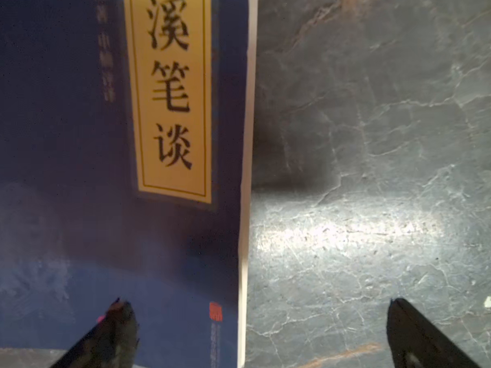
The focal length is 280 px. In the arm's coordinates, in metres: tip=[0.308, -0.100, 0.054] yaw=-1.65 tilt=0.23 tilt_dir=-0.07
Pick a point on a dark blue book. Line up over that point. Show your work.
Dark blue book: at (43, 119)
Going straight down, the gripper lands at: (262, 243)
Offset right in the image: about -0.084 m
Offset up in the image: about 0.061 m
Image right, in the arm's axes = (cos(yaw), sin(yaw)) = (cos(-1.65), sin(-1.65)) = (-0.079, -0.997)
Image up, in the arm's axes = (-sin(yaw), cos(yaw)) = (0.997, -0.079)
Move = offset right * image right + offset up * image up = -0.084 * (-0.079, -0.997) + 0.061 * (0.997, -0.079) = (0.067, 0.079) m
Goal = tip + move = (0.308, -0.100) + (0.067, 0.079) = (0.375, -0.021) m
Length of the move = sqrt(0.067^2 + 0.079^2) = 0.104 m
Lined up already (within 0.02 m)? 0.104 >= 0.02, so no
